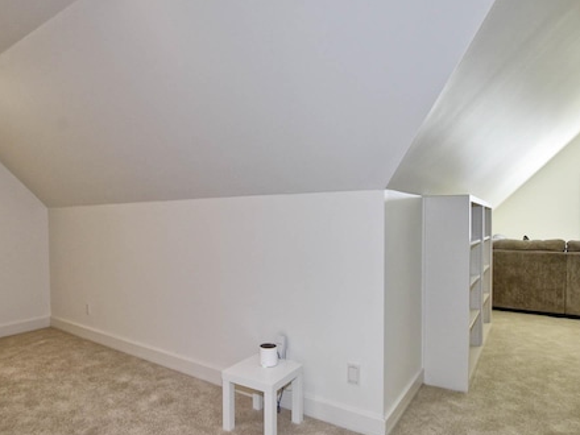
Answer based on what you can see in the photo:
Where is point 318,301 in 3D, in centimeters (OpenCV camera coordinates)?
(17, 52, 237)

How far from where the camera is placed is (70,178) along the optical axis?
11.4 ft

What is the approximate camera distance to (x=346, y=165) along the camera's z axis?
6.96 ft

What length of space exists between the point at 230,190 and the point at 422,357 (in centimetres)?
187

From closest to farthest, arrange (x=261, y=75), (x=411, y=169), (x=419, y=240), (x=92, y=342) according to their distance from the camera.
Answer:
(x=261, y=75) → (x=411, y=169) → (x=419, y=240) → (x=92, y=342)

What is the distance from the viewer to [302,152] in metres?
2.15

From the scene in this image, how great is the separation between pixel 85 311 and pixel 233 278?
7.02 ft

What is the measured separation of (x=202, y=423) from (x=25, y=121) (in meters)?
2.75

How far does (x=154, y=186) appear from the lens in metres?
3.03

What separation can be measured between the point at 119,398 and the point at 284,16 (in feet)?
8.26

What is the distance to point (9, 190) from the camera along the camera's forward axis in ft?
13.1

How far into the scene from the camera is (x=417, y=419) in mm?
2336

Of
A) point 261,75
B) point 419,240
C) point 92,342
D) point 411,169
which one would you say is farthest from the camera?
point 92,342

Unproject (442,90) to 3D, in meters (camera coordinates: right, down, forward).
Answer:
(0.64, -0.54, 1.71)

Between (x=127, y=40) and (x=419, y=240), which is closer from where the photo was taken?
(x=127, y=40)

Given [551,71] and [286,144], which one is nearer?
[286,144]

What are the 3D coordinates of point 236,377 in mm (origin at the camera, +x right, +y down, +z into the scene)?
(-303, 896, 2105)

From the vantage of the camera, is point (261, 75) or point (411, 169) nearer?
point (261, 75)

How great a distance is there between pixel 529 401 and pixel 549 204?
21.8 ft

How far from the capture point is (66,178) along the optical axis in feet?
11.5

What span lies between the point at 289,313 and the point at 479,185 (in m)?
3.39

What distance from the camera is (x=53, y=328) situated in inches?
163

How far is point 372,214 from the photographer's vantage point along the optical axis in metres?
2.19
